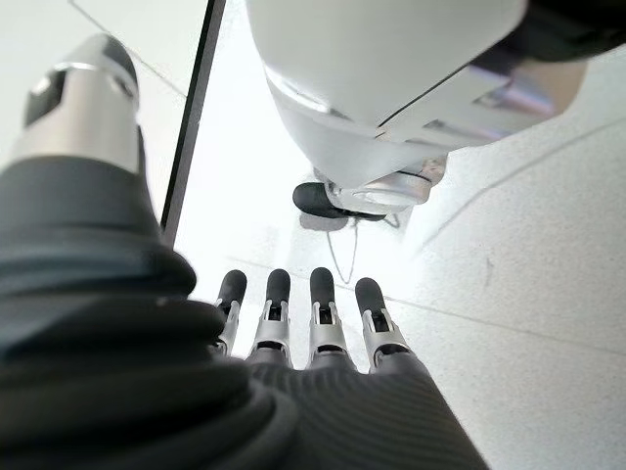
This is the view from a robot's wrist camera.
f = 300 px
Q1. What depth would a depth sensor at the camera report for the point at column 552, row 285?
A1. 55.4 cm.

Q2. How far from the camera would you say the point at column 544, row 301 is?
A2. 55.5 cm.

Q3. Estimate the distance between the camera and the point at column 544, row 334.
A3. 55.2 cm.

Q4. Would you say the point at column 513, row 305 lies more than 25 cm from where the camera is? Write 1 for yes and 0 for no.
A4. 1

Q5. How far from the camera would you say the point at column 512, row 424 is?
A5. 54.9 cm.

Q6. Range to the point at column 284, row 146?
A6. 62.5 cm.

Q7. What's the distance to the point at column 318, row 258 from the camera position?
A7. 60.9 cm.

